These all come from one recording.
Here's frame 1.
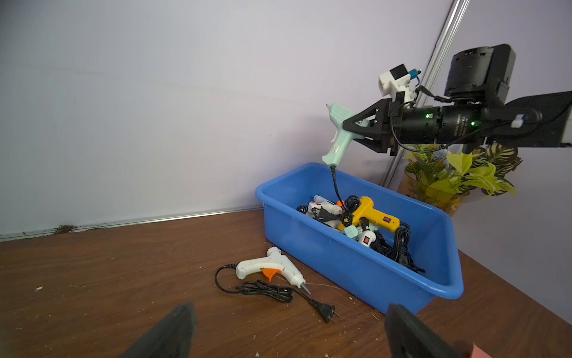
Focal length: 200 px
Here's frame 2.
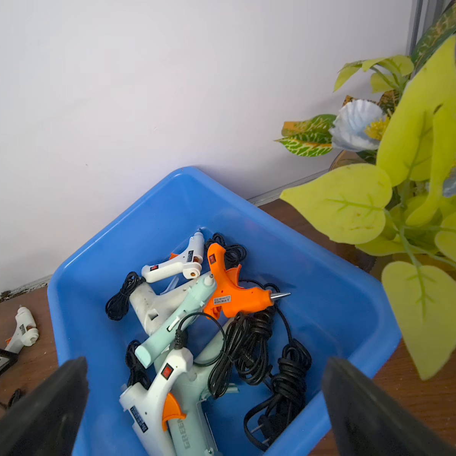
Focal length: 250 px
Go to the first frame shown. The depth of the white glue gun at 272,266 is 404 millimetres.
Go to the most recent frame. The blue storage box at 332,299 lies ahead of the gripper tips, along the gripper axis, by 151 millimetres.
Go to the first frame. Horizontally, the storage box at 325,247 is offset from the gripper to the right.
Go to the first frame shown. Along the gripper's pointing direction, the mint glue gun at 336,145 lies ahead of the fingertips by 338 millimetres.
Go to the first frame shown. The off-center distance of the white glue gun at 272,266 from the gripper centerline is 27 millimetres to the left.
